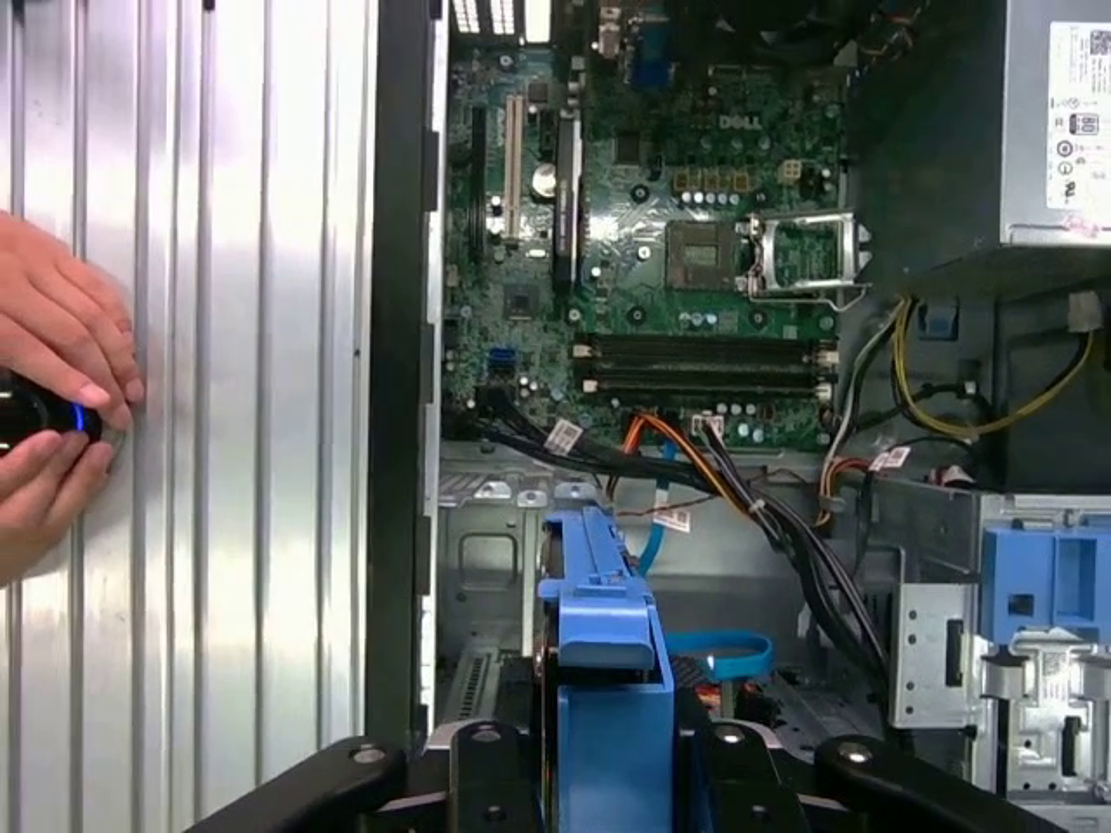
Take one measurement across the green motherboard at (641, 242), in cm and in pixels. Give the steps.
Real size ≈ 20.2 cm
Opposite edges: (629, 413), (652, 89)
Size in pixels = √((652 − 629)² + (413 − 89)²) = 325 px
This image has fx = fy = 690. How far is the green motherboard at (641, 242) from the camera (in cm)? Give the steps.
Depth = focal length × real size / size in pixels = 690 × 20.2 / 325 = 42.9 cm
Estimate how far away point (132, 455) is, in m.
0.441
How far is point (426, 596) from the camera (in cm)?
27.6
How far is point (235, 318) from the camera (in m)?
0.442
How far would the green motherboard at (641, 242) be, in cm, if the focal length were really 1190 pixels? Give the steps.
Depth = focal length × real size / size in pixels = 1190 × 20.2 / 325 = 74.0 cm
